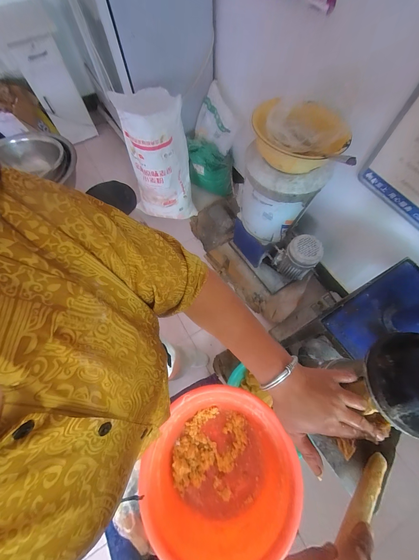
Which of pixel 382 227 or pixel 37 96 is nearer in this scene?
pixel 382 227

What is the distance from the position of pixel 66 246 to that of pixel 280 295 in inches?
53.96

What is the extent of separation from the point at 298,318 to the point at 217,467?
0.852 metres

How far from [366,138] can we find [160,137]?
0.865m

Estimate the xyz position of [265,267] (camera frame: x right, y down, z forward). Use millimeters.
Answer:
(351, -78, 1450)

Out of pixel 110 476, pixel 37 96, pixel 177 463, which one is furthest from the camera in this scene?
pixel 37 96

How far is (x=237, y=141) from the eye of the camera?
137.9 cm

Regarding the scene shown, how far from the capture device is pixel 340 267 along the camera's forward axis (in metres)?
1.232

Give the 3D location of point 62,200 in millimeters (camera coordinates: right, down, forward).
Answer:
(-128, -69, 201)

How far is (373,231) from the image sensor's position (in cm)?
102.2

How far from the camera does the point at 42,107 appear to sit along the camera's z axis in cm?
168.7

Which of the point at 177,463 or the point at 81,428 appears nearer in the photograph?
the point at 81,428

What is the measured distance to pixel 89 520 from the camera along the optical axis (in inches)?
8.17

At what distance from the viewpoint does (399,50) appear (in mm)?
736

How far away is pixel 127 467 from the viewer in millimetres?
255

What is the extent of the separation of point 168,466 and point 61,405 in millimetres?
726

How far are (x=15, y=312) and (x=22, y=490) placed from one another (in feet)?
0.410

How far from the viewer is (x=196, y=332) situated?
1.378 m

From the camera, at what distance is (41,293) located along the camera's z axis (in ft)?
0.608

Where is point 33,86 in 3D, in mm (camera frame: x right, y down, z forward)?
(-1218, -1339, 1602)

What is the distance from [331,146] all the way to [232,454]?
1.117 m

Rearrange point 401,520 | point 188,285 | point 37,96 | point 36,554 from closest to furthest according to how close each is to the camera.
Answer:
point 36,554 < point 188,285 < point 401,520 < point 37,96

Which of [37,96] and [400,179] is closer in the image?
[400,179]
